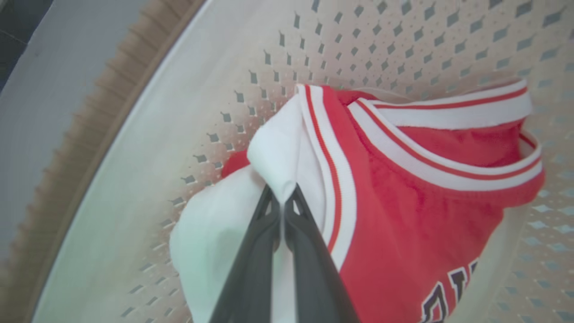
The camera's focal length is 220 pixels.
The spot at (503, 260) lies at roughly 5.8 inches from the camera.
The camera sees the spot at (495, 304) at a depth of 5.5 inches.
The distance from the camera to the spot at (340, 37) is 5.3 inches.
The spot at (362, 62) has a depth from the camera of 6.0 inches.
